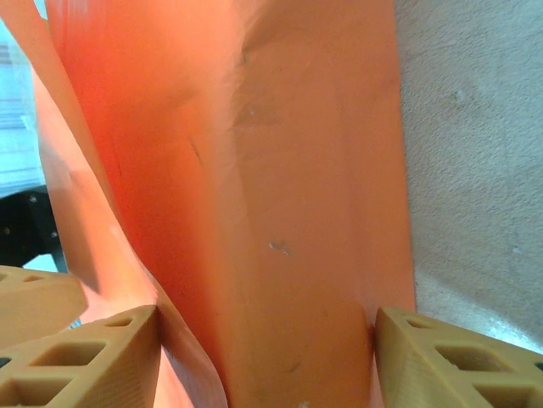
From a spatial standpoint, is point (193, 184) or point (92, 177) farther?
point (92, 177)

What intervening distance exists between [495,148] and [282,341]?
0.073m

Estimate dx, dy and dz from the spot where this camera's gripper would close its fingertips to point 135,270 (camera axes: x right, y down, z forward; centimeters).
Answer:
(-3.9, -1.4, 0.2)

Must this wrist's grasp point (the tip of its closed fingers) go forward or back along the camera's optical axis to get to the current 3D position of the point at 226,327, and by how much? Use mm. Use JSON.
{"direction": "back", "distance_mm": 18}

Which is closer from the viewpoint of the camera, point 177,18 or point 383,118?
point 177,18

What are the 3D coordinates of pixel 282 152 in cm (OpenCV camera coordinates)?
(0.3, -1.1, 7.5)

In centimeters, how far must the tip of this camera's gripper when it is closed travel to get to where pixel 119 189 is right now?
5.9

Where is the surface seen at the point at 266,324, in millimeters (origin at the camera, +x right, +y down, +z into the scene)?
(-1, 28, 76)

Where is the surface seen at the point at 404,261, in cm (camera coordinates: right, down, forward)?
(4.3, 1.9, 10.6)

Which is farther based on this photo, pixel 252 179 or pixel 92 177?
pixel 92 177

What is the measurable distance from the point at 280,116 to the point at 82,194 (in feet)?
0.253

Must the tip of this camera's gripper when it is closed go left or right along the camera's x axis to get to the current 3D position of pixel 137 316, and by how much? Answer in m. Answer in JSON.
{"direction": "left", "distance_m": 0.034}

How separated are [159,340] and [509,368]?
0.259 feet

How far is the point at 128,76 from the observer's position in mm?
92

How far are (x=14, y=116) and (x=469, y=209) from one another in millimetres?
687

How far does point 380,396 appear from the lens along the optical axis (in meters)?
0.096

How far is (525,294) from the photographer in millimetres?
88

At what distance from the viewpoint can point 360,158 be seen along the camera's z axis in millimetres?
90

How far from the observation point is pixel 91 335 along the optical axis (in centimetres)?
7.4

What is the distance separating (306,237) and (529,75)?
0.065 metres

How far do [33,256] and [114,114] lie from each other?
0.162 m

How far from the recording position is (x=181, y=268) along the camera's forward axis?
0.273 feet

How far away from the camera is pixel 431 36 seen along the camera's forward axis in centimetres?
9.1

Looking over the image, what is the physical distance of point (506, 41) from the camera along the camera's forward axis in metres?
0.080

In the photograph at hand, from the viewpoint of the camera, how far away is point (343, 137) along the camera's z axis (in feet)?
0.280
